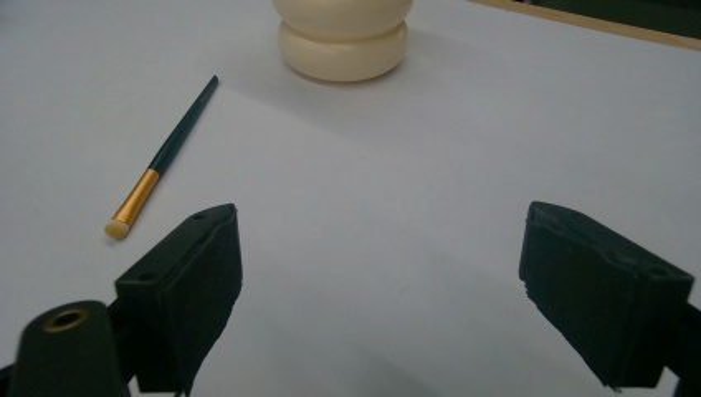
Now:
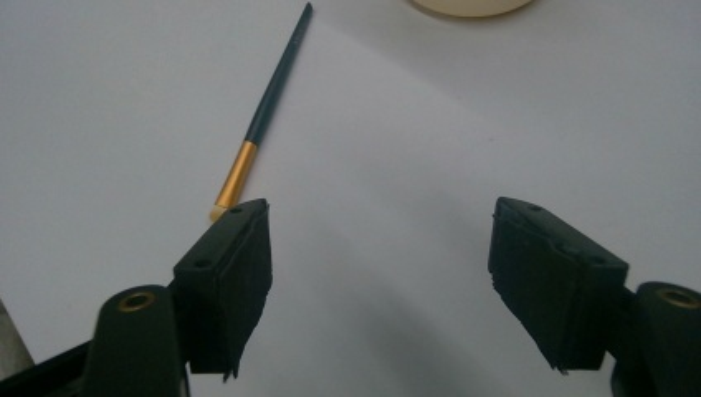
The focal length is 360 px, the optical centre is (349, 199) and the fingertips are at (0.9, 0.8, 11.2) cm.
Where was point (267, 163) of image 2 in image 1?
[169, 189]
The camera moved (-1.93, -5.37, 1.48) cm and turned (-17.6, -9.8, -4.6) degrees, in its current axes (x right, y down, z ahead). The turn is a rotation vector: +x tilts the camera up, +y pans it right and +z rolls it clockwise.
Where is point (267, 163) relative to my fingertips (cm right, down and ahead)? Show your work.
In image 1: (169, 189)
Lens distortion: small
With the camera's turn undone = (169, 189) rotated by (17.6, 9.8, 4.6) degrees = (238, 66)
Parallax in y = 66 − 163 = -97 px
Pixels from centre = 66 − 199 = -133 px
Depth = (focal length × move down − pixels from centre × move ahead) / parallax = (360 × (-5.37) − (-133) × 1.48) / (-97) = (-1933.2 − (-196.84)) / (-97) = -1736.36 / (-97) = 17.9 cm
Right of the camera = (x − centre x) × depth / focal length = (267 − 349) × 17.9 / 360 = -4.1 cm
Down from the camera = (y − centre y) × depth / focal length = (163 − 199) × 17.9 / 360 = -1.8 cm
From the fingertips = (right, down, depth) − fingertips = (-4.1, -1.8, 17.9) − (0.9, 0.8, 11.2) = (-5.0, -2.6, 6.7) cm
Between the fingers? no
